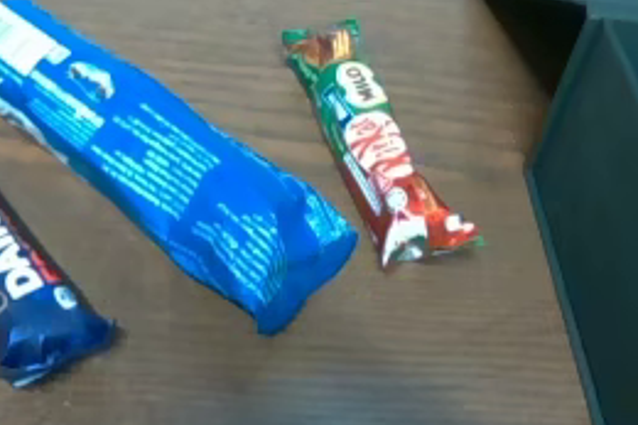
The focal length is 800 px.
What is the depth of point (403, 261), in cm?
29.7
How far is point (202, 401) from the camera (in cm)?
24.7
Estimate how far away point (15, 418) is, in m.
0.236
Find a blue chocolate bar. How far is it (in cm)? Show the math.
Position in the image: (249, 229)
Endpoints: (101, 192), (177, 99)
Size in the image = √((177 − 101)² + (192 − 99)²) = 120 px
Actual size ≈ 4.2 cm
Distance from the camera = focal length × actual size / size in the image = 800 × 4.2 / 120 = 28.0 cm
